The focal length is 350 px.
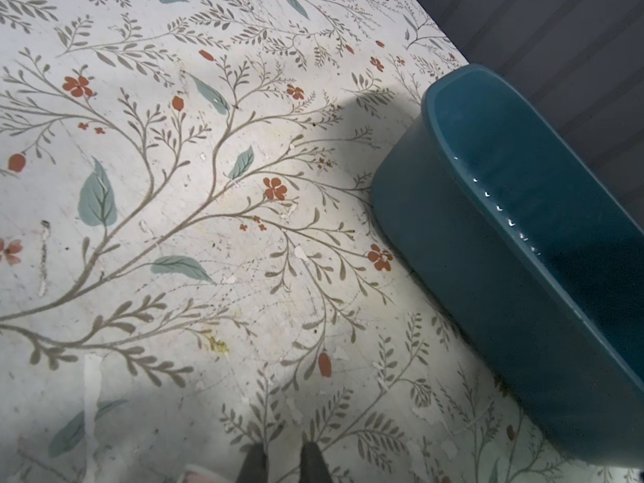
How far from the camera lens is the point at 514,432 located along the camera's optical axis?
212 millimetres

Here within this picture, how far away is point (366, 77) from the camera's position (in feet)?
1.06

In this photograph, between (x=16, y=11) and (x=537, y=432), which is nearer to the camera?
(x=16, y=11)

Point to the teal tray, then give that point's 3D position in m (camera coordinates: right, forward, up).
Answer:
[539, 275], at (0.097, 0.170, -0.015)

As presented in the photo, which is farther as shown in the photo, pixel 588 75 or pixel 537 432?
pixel 588 75

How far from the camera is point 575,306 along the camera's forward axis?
17.0cm

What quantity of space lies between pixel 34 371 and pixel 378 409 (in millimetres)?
142

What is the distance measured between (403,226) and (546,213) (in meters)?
0.17

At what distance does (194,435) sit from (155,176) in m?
0.11

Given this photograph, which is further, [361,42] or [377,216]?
[361,42]

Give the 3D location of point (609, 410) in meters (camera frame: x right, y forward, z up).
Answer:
(0.138, 0.183, -0.077)

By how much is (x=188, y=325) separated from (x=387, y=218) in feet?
0.44

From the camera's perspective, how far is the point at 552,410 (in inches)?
8.09

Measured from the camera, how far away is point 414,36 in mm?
434

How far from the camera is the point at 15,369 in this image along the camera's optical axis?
0.327 feet

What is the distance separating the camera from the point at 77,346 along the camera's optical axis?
0.367 feet

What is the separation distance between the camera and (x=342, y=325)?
180 millimetres

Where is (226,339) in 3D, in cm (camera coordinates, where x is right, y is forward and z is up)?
(-4.1, 14.2, -3.9)
